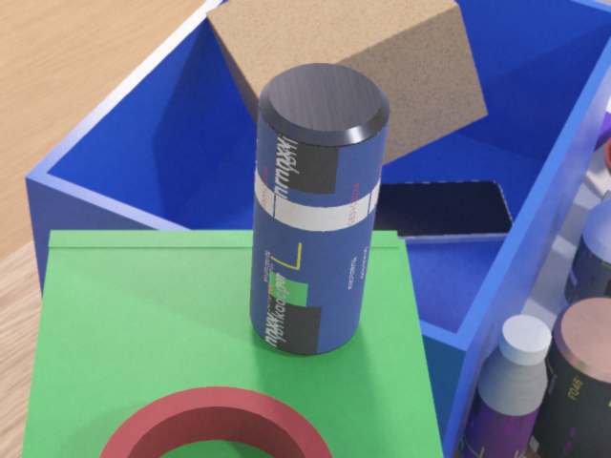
Prompt: Could you check which is nearer to the camera, the phone at (x=443, y=212) or the box at (x=368, y=43)?
Response: Pretty sure it's the box.

Prompt: is point (x=333, y=20) further away than 500 mm from cam
True or false?
Response: True.

Prompt: Estimate how far from the lens the can at (x=314, y=204) is.
Response: 465 mm.

Prompt: What's the spatial distance between the phone at (x=443, y=212) and the can at (x=314, y=204)?
Response: Around 515 mm.

Prompt: Tell me the distance from the camera to the bottle at (x=508, y=392).
Response: I'd say 720 mm.

